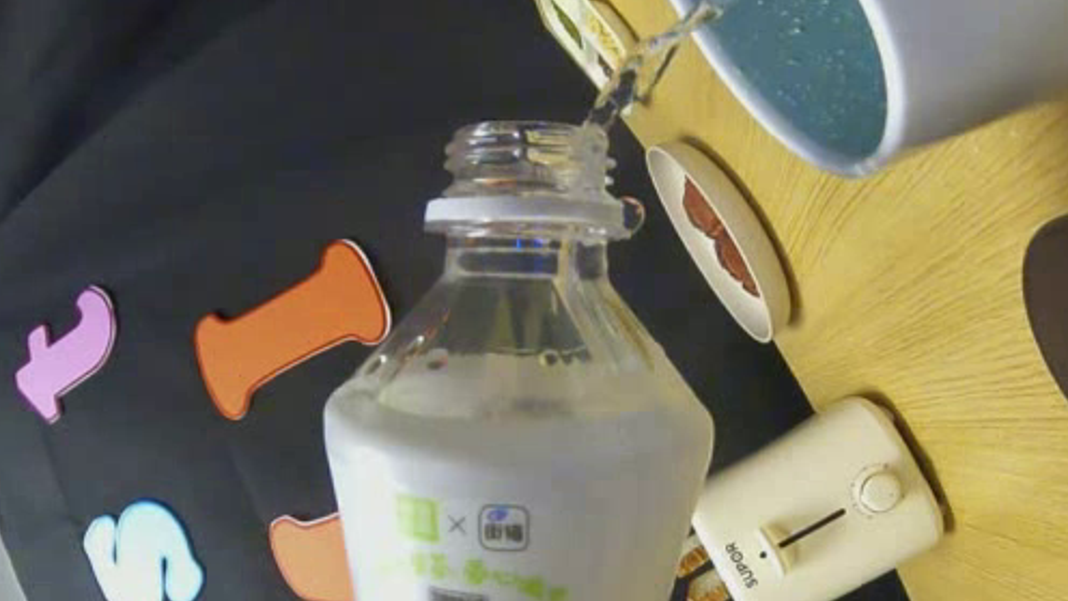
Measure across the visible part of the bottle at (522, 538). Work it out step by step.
Actual size ≈ 4.9 cm
Endpoints: (350, 558), (688, 519)
Size in the image = √((688 - 350)² + (558 - 519)²) = 340 px
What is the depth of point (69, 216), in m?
1.122
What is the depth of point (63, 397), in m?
1.082
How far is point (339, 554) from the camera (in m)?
0.828
